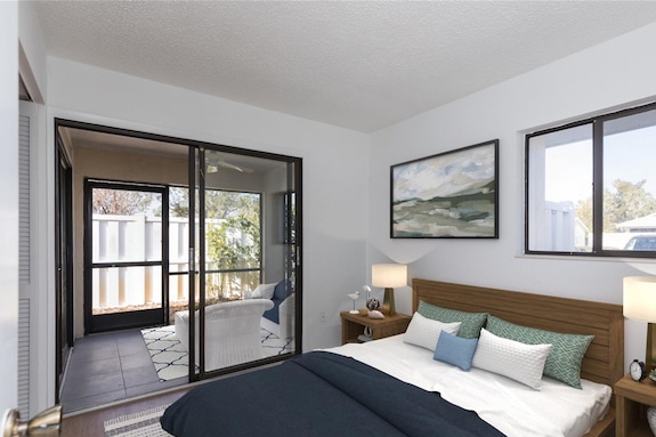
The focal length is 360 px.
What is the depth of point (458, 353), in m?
2.57
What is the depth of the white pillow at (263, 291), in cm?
384.4
